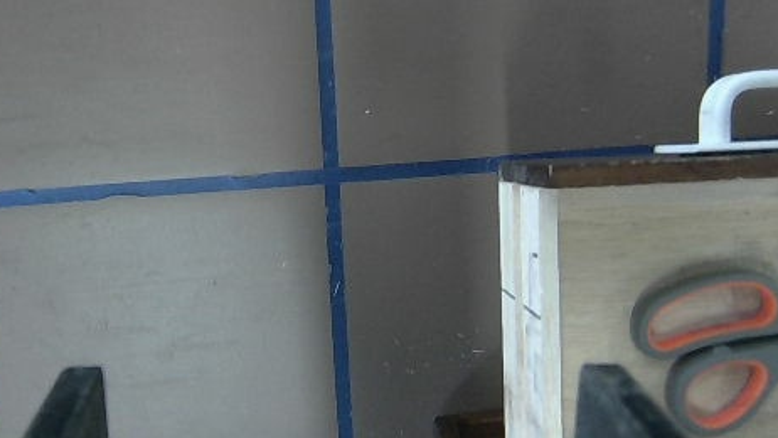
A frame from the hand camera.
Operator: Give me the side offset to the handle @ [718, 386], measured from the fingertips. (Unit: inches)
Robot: Around 7.9 in to the right.
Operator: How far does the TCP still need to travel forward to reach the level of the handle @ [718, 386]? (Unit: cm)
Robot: About 22.0 cm.
